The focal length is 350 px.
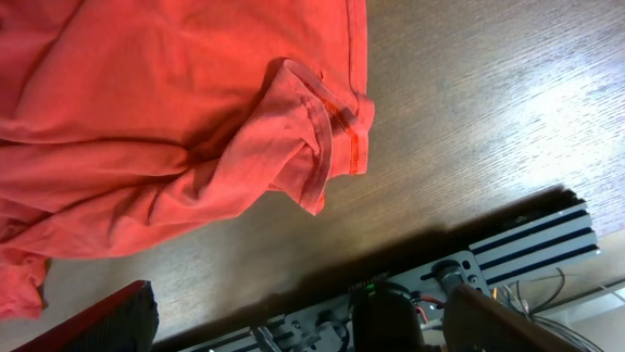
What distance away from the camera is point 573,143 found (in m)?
0.307

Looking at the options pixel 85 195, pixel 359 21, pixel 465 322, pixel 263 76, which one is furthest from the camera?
pixel 85 195

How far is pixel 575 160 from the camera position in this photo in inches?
12.32

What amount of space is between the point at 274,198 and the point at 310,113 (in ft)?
0.308

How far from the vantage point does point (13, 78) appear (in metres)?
0.310

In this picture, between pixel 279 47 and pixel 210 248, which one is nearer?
pixel 279 47

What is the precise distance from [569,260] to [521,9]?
0.746 feet

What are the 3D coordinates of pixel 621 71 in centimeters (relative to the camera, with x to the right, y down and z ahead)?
(24.1, -8.2, 28.1)

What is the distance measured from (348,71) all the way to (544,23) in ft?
0.494

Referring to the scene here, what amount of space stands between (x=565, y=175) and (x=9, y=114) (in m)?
0.518

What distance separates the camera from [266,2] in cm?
27.4

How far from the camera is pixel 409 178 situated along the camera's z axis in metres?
0.328

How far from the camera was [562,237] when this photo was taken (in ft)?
1.053

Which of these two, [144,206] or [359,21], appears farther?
[144,206]

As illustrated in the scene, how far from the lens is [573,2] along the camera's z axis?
26.3 cm

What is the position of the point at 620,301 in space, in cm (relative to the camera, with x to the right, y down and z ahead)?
(113.1, 46.2, 133.6)

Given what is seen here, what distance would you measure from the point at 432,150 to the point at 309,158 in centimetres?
10.9

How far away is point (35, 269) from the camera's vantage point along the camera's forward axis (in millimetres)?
396

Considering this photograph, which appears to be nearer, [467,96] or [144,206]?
[467,96]

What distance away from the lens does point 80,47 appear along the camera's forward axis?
0.968 ft

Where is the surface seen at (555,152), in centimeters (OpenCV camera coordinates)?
(21.1, -2.0, 31.1)

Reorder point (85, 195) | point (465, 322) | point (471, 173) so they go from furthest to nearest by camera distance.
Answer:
point (85, 195) → point (471, 173) → point (465, 322)

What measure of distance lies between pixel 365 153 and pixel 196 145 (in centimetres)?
15.7
